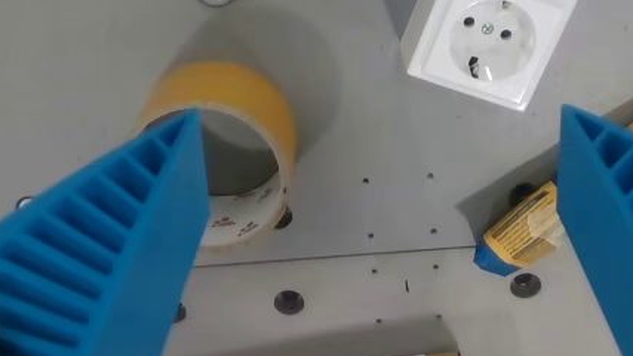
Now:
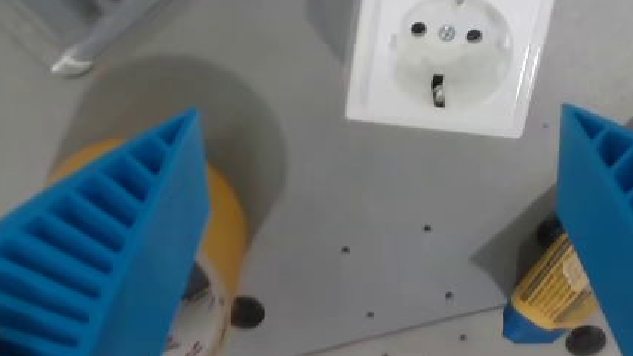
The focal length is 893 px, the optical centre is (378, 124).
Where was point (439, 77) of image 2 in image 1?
[475, 59]
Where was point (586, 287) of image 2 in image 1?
[542, 236]
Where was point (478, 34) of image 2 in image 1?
[508, 34]
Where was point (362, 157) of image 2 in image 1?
[395, 111]
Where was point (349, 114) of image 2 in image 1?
[409, 72]
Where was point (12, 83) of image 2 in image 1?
[153, 4]
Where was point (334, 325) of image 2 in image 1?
[341, 238]
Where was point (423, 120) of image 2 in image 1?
[460, 86]
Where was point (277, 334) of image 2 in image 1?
[297, 237]
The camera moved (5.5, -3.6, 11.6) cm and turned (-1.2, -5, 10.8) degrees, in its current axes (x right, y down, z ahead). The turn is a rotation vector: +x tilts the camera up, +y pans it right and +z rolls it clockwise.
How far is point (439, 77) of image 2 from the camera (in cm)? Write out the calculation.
Match in image 1: (475, 59)
Lens distortion: small
Corrected for the turn = (475, 59) rotated by (1.2, 5, -10.8) degrees = (539, 15)
Parallax in x = 539 − 439 = 100 px
Pixels from centre = 539 − 378 = 161 px
Depth = (focal length × move right − pixels from centre × move ahead) ÷ parallax = (893 × 5.5 − 161 × 11.6) ÷ 100 = (4911.5 − 1867.6) ÷ 100 = 3043.9 ÷ 100 = 30.4 cm
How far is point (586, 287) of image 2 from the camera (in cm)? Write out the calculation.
Match in image 1: (542, 236)
Lens distortion: small
Corrected for the turn = (542, 236) rotated by (1.2, 5, -10.8) degrees = (640, 179)
Parallax in y = 179 − 287 = -108 px
Pixels from centre = 179 − 124 = 55 px
Depth = (focal length × move down − pixels from centre × move ahead) ÷ parallax = (893 × (-3.6) − 55 × 11.6) ÷ (-108) = (-3214.8 − 638) ÷ (-108) = -3852.8 ÷ (-108) = 35.7 cm
